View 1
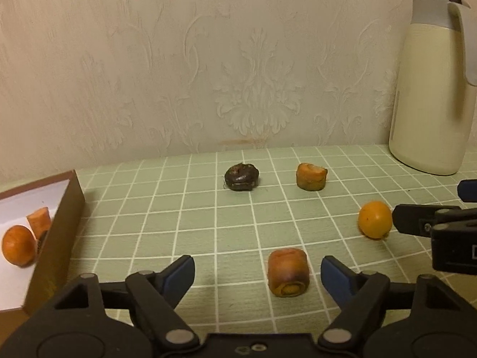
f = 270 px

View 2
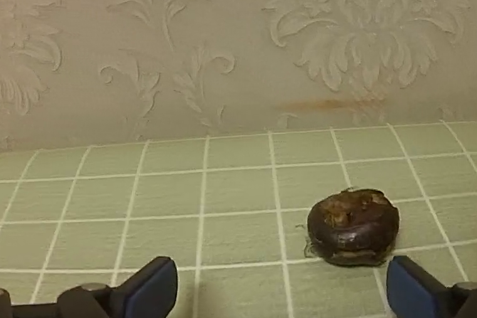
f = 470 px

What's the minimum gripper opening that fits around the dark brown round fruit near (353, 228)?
4.0 cm.
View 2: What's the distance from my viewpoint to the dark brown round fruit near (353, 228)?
19.0 cm.
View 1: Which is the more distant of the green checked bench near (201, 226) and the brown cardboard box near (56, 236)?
The green checked bench.
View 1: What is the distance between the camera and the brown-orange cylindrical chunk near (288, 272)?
17.1 cm.
